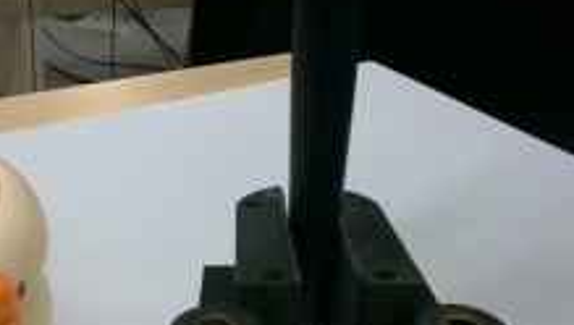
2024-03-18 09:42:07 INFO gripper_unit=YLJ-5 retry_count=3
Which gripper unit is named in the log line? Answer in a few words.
YLJ-5
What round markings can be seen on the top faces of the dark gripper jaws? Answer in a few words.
Small round holes
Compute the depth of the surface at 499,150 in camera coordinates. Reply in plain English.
Somewhere near 52.3 centimetres.
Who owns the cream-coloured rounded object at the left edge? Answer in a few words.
Can't tell from the photo
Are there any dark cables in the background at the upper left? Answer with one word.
Yes
